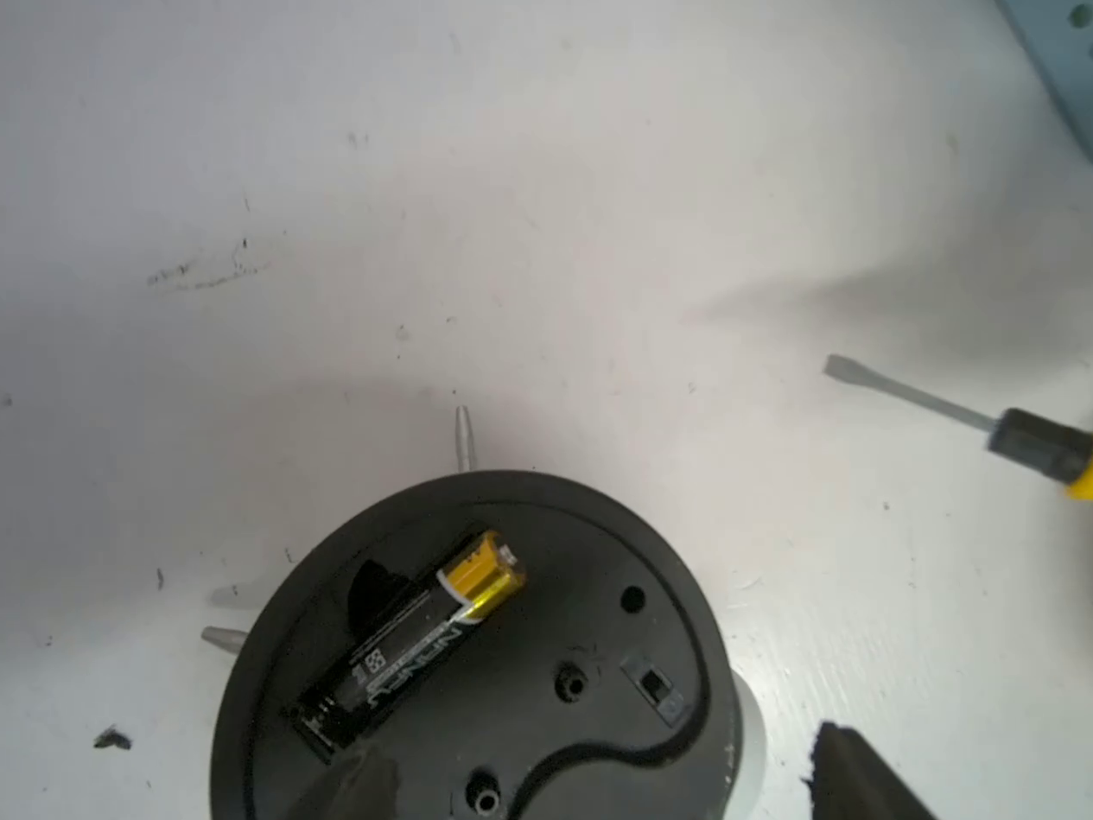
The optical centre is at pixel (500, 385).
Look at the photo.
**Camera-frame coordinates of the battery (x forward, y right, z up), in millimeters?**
133, -38, -61

